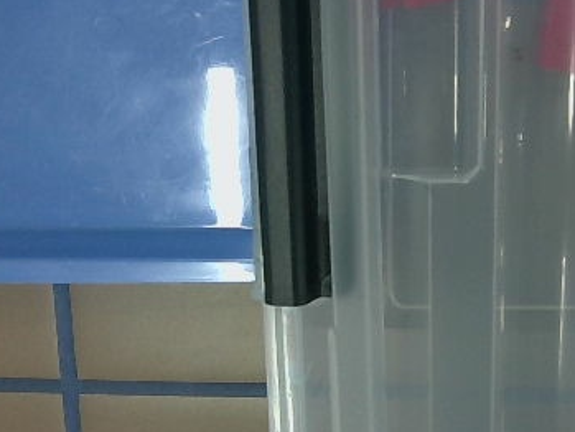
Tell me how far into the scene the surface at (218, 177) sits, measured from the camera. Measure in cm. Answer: 44.2 centimetres
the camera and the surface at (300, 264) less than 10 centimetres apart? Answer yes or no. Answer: No
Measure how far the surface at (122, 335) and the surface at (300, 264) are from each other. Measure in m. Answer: 0.239 metres
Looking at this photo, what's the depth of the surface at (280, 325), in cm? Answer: 27.5 centimetres
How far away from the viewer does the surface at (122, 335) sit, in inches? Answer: 18.7 inches
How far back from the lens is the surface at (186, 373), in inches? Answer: 18.7 inches
